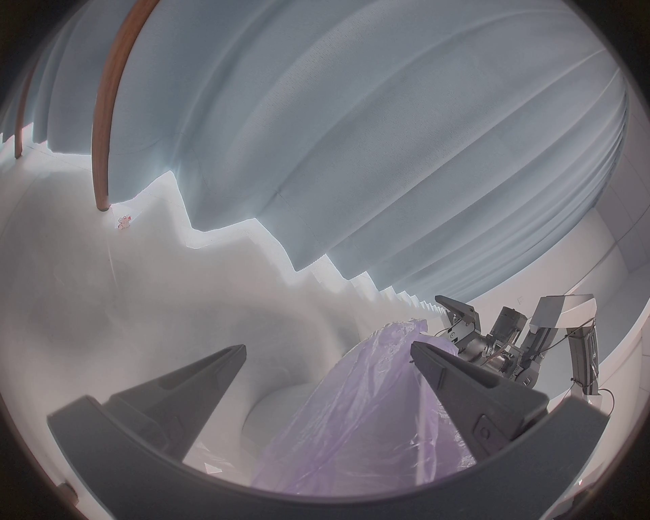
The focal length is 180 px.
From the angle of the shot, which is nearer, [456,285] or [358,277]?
[358,277]

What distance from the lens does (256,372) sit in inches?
9.18

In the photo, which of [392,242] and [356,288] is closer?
[392,242]

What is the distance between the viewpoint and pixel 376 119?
21.8 centimetres

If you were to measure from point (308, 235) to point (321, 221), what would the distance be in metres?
0.040

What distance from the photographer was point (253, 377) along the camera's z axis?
22.5 cm

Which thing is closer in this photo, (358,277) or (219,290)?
(219,290)

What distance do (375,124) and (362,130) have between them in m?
0.023

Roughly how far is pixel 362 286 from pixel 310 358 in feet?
1.181

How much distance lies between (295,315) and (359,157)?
12.40 inches

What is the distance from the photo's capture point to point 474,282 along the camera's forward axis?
1035mm

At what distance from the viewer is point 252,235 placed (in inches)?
14.79

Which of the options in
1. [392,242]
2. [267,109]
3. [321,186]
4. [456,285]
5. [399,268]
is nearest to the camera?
[267,109]

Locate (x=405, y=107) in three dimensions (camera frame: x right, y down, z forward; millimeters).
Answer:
(121, -228, 195)

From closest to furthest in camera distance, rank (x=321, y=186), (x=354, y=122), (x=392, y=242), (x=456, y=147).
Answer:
(x=456, y=147) < (x=354, y=122) < (x=321, y=186) < (x=392, y=242)

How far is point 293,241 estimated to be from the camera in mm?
361

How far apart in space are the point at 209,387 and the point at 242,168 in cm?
23.7

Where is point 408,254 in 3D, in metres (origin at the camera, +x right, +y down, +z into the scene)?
(0.281, -0.019, 0.549)

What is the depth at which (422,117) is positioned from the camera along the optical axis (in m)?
0.192

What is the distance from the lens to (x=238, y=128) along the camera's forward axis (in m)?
0.156

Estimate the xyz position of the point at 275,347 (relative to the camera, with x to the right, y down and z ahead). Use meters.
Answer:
(-0.086, 0.151, 0.280)

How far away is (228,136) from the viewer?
167 millimetres

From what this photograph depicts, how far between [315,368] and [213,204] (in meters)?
0.343
